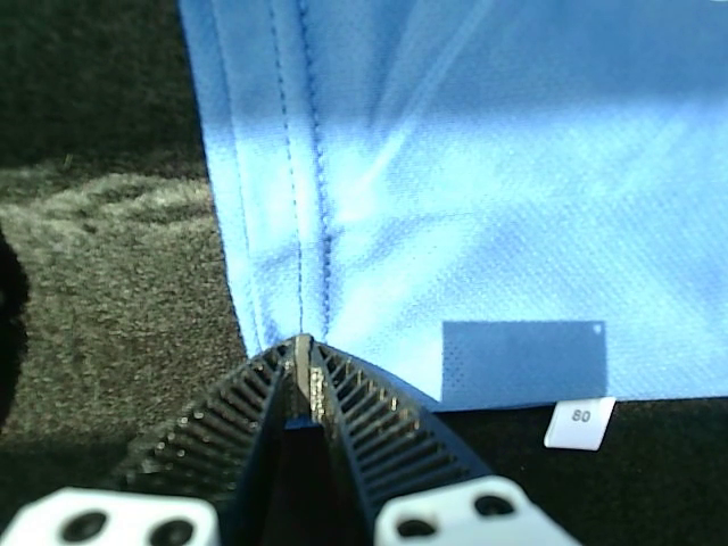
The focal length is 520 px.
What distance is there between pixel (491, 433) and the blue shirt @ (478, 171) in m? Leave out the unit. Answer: 0.073
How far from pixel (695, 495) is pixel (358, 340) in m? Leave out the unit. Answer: 0.111
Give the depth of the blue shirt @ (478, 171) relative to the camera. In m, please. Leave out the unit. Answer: 0.126
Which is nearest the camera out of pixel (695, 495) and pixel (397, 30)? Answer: pixel (397, 30)
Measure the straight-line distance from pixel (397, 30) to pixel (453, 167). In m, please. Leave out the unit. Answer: 0.034
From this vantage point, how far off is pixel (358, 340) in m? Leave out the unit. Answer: 0.134
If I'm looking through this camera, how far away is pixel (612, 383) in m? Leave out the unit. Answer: 0.136
